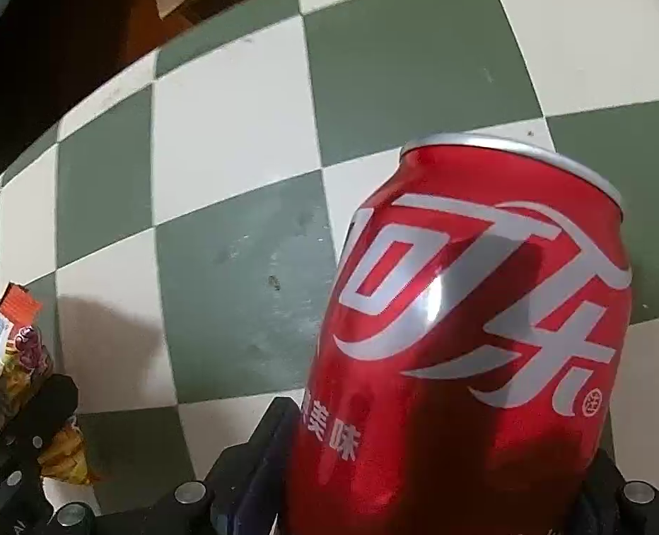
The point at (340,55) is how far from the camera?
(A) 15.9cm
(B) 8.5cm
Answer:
A
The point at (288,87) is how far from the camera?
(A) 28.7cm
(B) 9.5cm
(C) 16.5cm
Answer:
C
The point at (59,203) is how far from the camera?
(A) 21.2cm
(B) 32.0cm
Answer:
A
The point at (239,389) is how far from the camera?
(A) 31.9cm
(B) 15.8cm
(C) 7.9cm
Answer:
B
